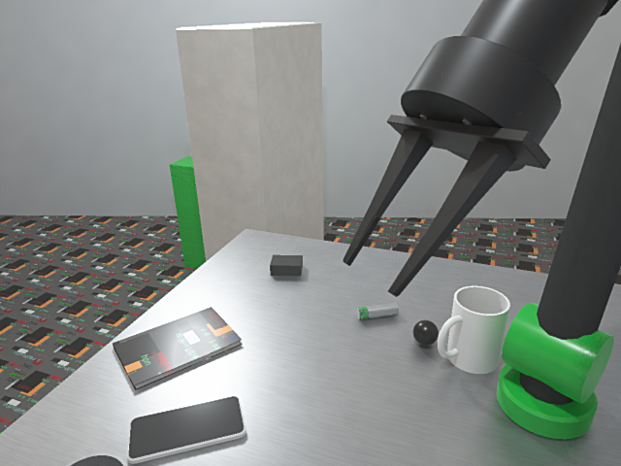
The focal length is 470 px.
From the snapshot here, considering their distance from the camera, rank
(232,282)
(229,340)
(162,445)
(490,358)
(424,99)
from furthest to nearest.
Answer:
(232,282) > (229,340) > (490,358) > (162,445) > (424,99)

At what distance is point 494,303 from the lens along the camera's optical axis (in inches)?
27.55

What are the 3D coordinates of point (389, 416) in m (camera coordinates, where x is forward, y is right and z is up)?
(0.614, 0.104, -0.241)

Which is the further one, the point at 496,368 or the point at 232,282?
the point at 232,282

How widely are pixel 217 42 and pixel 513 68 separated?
53.35 inches

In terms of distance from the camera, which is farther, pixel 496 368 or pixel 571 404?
pixel 496 368

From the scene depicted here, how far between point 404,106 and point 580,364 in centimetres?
41.9

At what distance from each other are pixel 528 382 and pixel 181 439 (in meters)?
0.440

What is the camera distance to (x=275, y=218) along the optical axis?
170.6 centimetres

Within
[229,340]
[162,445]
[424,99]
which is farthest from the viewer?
[229,340]

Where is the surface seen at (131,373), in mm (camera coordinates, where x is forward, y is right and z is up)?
(685, -262, -205)

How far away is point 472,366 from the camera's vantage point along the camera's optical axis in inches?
26.76

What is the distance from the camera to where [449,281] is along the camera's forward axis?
36.12 inches

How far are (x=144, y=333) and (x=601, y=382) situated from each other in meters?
0.693

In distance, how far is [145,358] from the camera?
28.09 inches

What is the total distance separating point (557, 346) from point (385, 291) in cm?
36.9

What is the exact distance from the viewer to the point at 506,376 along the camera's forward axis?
2.060 ft

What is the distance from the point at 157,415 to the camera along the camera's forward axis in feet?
2.014

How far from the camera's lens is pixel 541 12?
23.6cm

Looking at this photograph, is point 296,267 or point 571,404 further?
point 296,267

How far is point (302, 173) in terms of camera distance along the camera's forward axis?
1897mm

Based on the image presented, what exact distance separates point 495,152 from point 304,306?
65.0 centimetres

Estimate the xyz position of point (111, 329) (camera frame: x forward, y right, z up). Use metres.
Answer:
(2.294, -0.976, -0.472)
